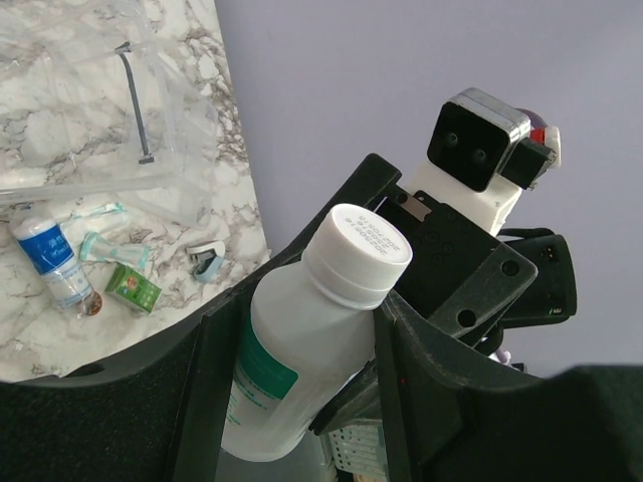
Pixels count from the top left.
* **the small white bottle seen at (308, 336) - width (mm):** 40
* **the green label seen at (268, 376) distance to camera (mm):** 124
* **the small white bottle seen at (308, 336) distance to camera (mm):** 117
